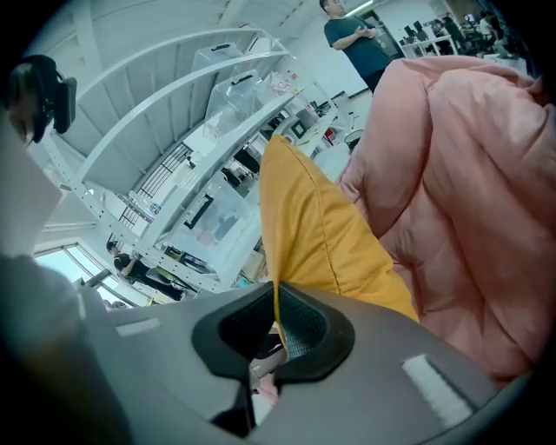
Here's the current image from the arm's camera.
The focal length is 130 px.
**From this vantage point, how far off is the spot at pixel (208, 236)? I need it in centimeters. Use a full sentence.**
The distance from the camera to the spot at pixel (208, 236) is 60.7 centimeters.

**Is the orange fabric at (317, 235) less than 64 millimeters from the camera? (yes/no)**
No

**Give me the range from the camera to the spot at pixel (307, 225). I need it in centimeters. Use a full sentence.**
Along the camera's viewing axis, the spot at pixel (307, 225) is 11.9 centimeters out.

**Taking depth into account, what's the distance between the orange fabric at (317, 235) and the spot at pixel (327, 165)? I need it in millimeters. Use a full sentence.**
The distance from the orange fabric at (317, 235) to the spot at pixel (327, 165) is 1451 millimeters.

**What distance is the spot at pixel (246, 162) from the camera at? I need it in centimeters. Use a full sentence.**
Along the camera's viewing axis, the spot at pixel (246, 162) is 382.3 centimeters out.

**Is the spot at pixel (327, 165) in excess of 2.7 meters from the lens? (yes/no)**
No

